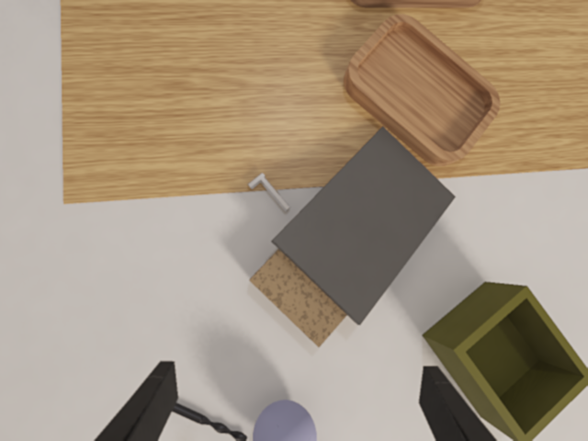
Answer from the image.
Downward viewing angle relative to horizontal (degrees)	81
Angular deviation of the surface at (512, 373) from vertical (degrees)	90
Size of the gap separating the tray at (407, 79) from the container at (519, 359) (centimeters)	10.2
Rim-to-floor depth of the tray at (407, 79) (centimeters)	0.9
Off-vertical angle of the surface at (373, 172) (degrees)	80
